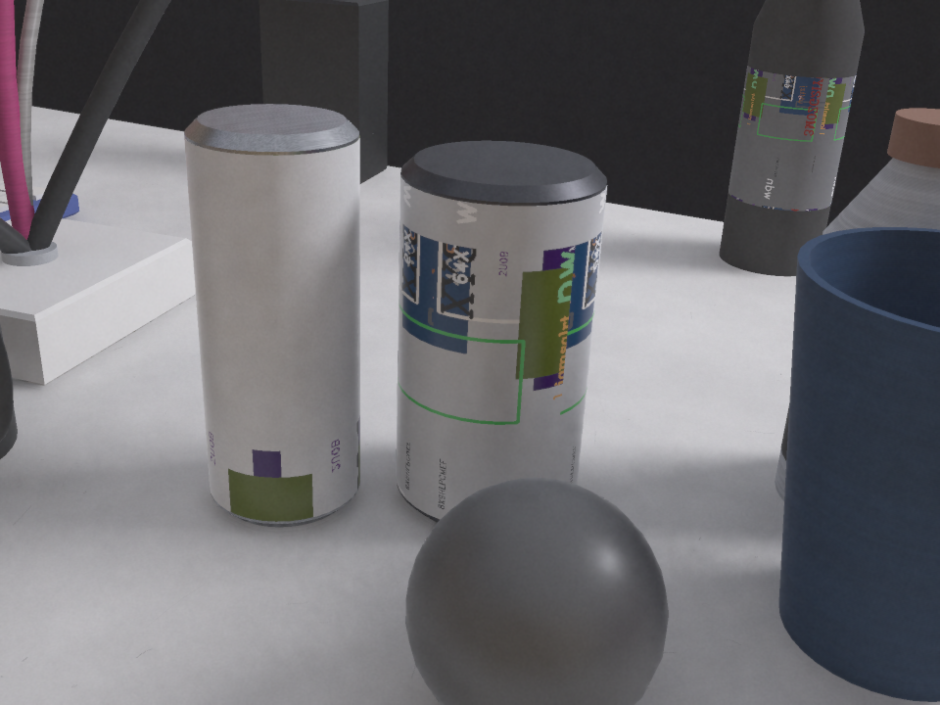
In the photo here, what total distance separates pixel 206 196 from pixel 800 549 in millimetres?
201

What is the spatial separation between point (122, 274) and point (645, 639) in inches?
12.80

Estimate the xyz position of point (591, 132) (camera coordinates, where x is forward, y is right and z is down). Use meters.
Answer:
(1.060, 0.126, -0.228)

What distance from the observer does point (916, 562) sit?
262mm

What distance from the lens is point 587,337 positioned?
33.5 centimetres

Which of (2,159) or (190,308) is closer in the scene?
(2,159)

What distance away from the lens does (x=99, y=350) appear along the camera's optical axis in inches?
18.27

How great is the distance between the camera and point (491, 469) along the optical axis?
33.4 cm

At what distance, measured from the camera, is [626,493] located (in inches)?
14.86

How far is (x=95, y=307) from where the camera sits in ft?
1.497

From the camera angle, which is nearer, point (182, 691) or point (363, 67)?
point (182, 691)

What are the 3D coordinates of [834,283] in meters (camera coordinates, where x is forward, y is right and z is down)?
(0.301, 0.108, -0.020)

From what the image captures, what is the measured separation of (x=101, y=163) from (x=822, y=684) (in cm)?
65.8

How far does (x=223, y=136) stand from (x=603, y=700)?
18.4 centimetres

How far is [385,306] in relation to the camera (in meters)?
0.534

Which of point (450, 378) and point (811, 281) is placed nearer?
point (811, 281)

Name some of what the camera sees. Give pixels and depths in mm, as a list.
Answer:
- ball (537, 600): 230 mm

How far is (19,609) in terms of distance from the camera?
0.996 feet
